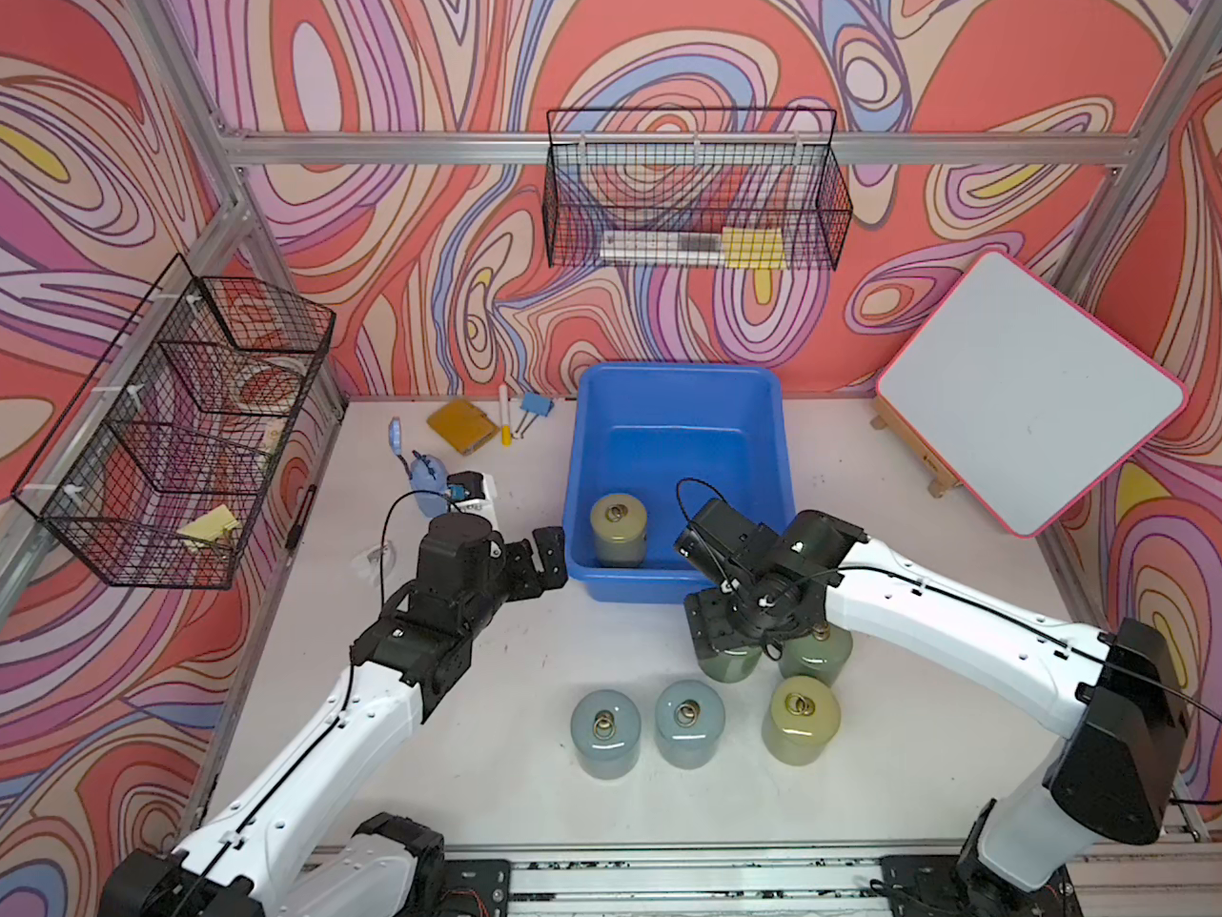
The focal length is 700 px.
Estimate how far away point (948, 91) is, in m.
0.880
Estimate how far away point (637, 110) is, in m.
0.903
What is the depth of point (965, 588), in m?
0.506
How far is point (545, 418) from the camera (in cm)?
120.2
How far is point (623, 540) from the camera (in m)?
0.956
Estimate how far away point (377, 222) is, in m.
1.006
